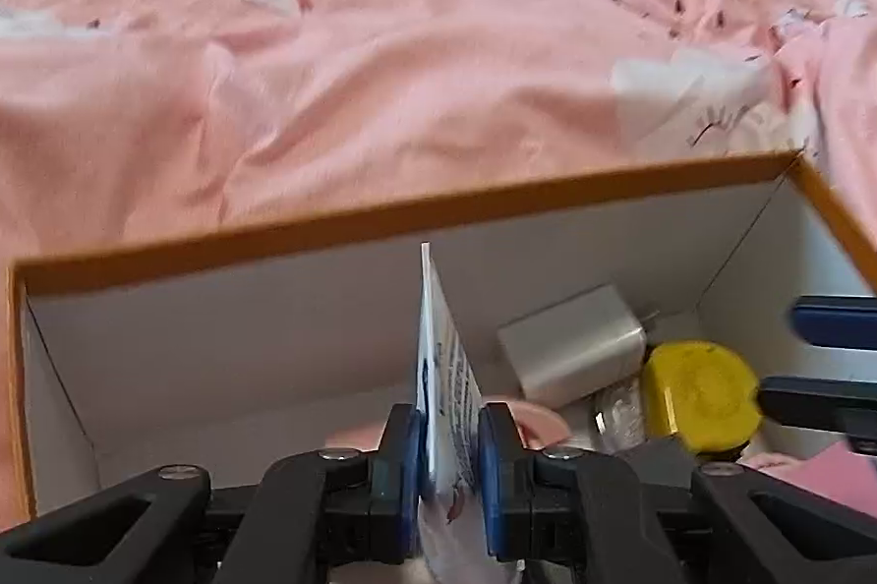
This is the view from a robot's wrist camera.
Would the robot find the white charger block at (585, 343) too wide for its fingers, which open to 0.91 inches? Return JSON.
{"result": true}
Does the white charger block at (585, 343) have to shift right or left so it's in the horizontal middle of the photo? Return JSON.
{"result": "left"}
